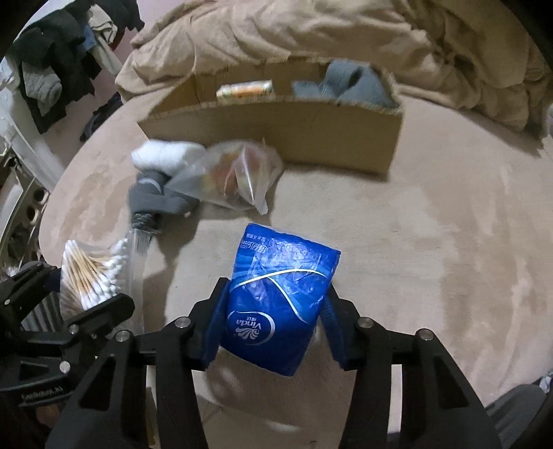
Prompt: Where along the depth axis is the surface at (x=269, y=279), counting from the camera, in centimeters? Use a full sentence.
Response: The depth of the surface at (x=269, y=279) is 10 centimeters.

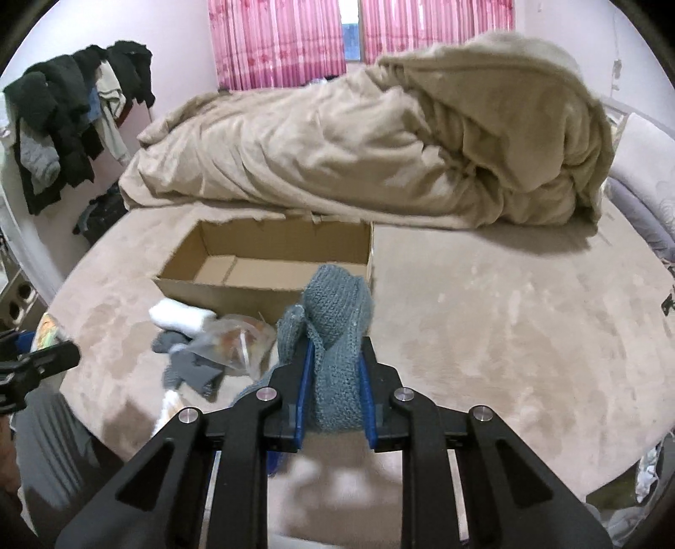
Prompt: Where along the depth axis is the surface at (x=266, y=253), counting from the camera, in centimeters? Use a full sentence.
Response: The depth of the surface at (x=266, y=253) is 36 centimeters.

